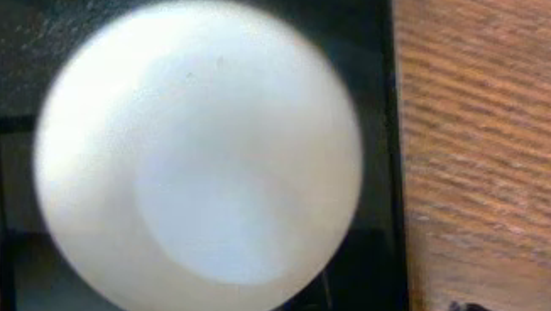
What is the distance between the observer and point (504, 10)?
11.4 centimetres

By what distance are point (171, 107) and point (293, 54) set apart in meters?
0.023

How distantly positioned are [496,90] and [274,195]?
1.99 inches

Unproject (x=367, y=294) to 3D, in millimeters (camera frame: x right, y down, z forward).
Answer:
(16, 25, 103)

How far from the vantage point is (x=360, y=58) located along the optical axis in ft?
0.329

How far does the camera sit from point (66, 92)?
3.58 inches

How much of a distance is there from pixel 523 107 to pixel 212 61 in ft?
0.208

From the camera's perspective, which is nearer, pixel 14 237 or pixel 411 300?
pixel 14 237

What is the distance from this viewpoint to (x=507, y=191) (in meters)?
0.115

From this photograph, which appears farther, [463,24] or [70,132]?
[463,24]

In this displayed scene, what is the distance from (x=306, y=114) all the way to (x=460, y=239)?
0.042m

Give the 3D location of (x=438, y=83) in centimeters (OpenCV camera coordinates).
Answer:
(3.2, -1.4, 11.1)

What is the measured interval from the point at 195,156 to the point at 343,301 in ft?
0.123

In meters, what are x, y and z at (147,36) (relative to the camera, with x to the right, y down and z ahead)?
(-0.022, -0.021, 0.093)

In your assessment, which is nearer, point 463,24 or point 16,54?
point 16,54

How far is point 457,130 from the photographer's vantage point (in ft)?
0.369

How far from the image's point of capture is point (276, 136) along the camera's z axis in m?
0.097

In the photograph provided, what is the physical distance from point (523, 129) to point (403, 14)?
3.3 centimetres

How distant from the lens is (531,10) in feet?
0.375

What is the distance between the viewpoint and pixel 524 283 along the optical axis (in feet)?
0.382

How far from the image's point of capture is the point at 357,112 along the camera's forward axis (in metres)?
0.100
